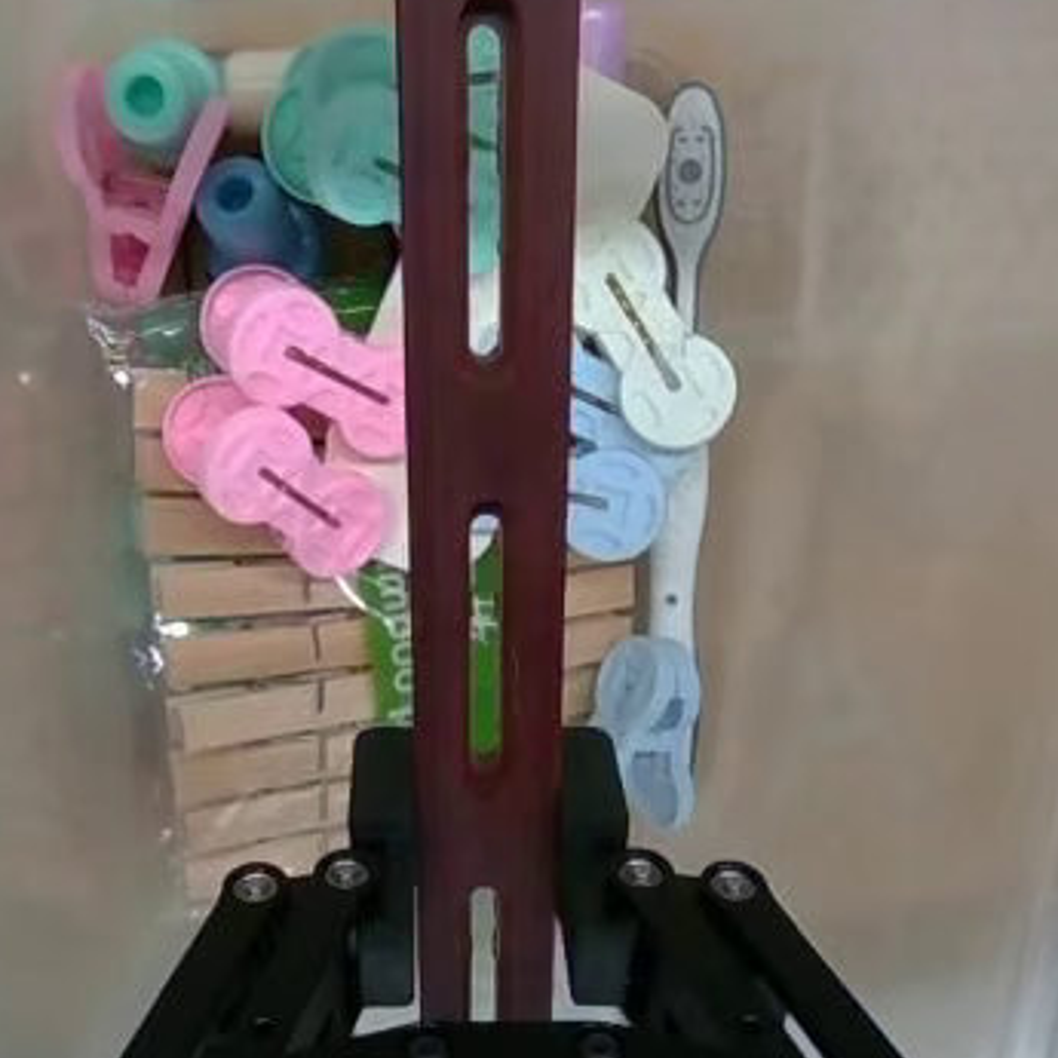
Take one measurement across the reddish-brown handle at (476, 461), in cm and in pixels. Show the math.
Actual size ≈ 2.0 cm
Opposite edges: (409, 461), (565, 461)
Apparent size = 565 - 409 = 156 px
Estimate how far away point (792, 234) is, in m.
0.309
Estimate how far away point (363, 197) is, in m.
0.258
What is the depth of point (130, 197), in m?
0.280
